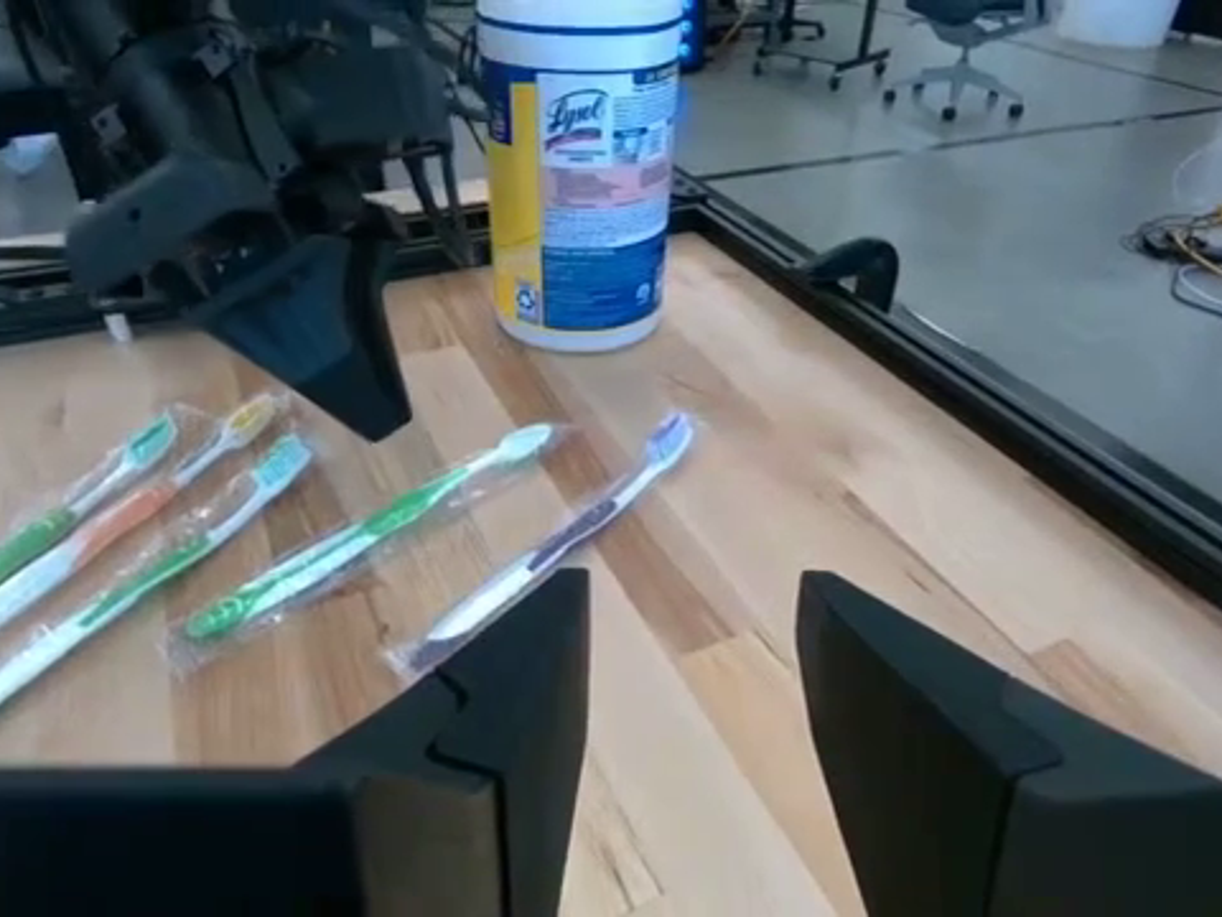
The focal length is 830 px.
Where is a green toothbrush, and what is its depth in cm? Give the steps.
Position in the image: (337, 551)
Opposite edges: (188, 637), (552, 427)
Size in the image = √((552 − 188)² + (637 − 427)²) = 420 px
Actual size ≈ 19.0 cm
Distance from the camera = focal length × actual size ÷ size in the image = 830 × 19.0 ÷ 420 = 37.5 cm
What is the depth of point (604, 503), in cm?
39.2
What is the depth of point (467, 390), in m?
0.470
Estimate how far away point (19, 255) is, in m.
0.556
